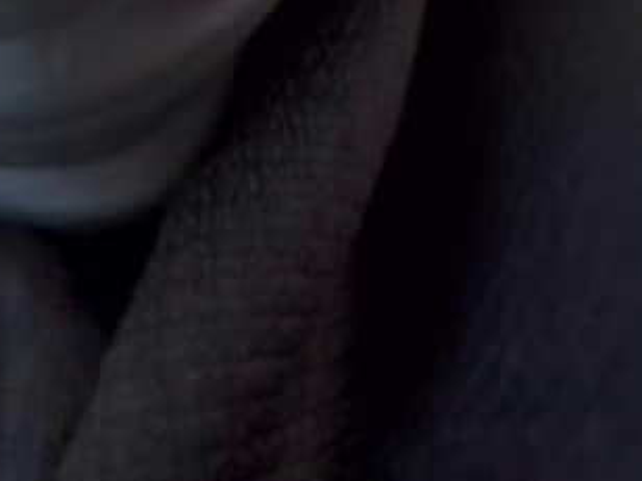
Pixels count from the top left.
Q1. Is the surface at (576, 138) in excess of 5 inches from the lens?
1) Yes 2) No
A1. 2)

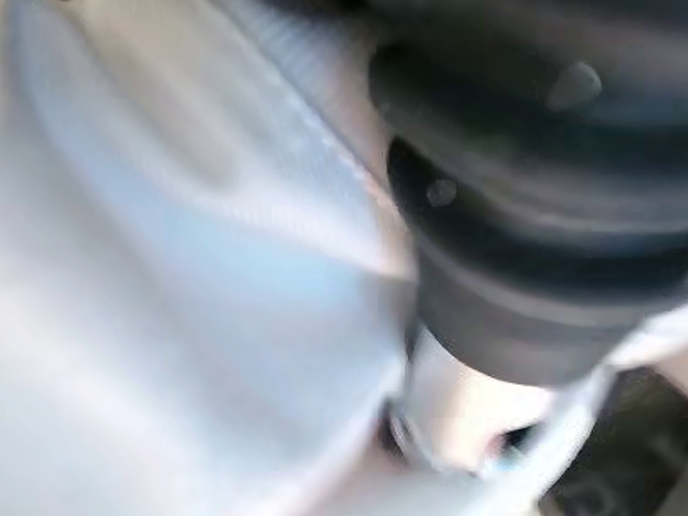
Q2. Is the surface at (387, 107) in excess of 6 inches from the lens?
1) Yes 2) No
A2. 2)

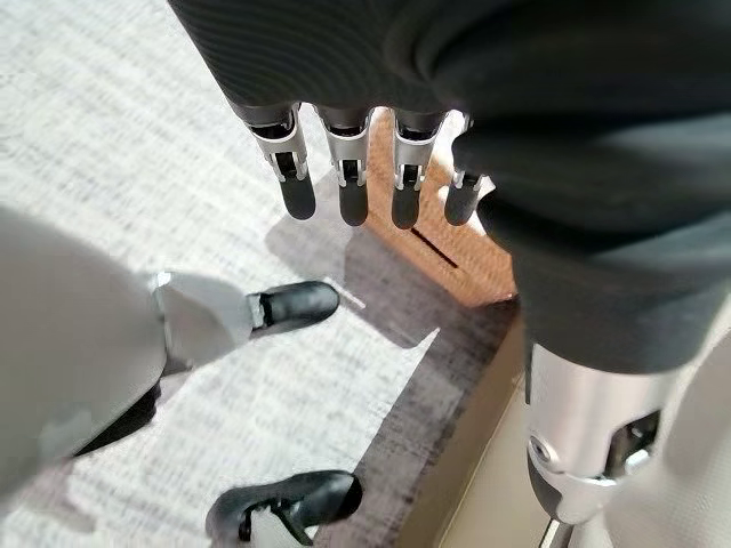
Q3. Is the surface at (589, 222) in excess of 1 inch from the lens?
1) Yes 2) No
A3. 1)

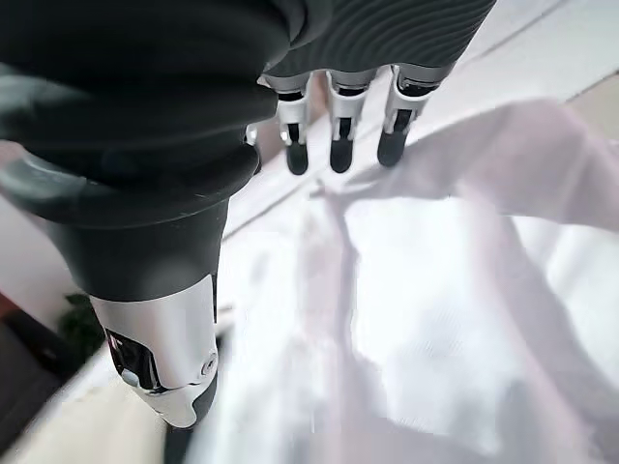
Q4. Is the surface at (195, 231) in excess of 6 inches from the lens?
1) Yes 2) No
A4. 2)

